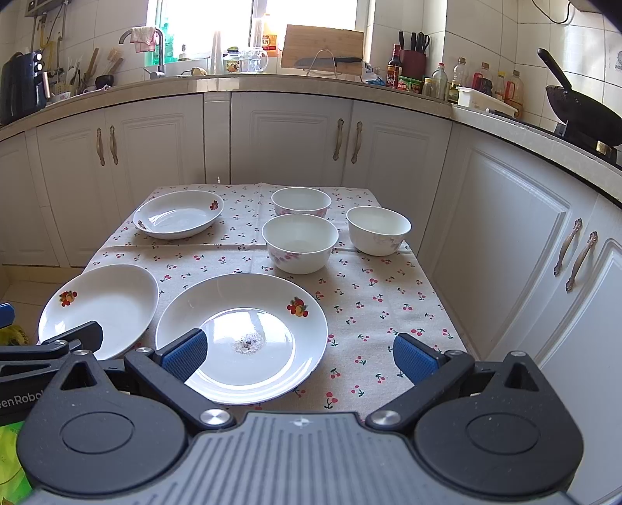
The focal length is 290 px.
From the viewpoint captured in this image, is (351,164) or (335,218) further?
(351,164)

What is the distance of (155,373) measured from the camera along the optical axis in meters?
0.070

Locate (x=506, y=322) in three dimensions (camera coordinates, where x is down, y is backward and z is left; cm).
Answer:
(15.0, -63.4, -55.7)

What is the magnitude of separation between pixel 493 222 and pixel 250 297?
0.726 m

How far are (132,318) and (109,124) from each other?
0.832 meters

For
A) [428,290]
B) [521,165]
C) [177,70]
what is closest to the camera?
[428,290]

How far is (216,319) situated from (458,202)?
885 mm

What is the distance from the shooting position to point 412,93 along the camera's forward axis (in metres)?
0.750

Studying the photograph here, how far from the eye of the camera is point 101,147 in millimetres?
790

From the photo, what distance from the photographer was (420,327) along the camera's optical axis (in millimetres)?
343

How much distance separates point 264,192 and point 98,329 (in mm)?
580

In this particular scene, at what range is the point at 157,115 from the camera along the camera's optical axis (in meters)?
0.765

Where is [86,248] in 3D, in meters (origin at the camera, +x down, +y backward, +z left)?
(-0.084, -1.020, 0.952)

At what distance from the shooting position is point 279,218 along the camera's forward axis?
44.8 centimetres

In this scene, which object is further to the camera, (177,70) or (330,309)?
(177,70)

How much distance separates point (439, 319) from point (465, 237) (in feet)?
2.045

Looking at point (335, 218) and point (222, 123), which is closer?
point (335, 218)

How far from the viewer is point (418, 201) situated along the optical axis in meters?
1.026

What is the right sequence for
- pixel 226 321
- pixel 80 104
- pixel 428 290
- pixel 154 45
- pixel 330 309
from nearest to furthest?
pixel 226 321, pixel 330 309, pixel 428 290, pixel 80 104, pixel 154 45

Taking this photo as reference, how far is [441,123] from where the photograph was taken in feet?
2.765

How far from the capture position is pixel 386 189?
39.01 inches

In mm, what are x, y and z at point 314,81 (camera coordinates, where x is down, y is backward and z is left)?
(-538, -718, -38)

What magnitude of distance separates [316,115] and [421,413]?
92.4 centimetres
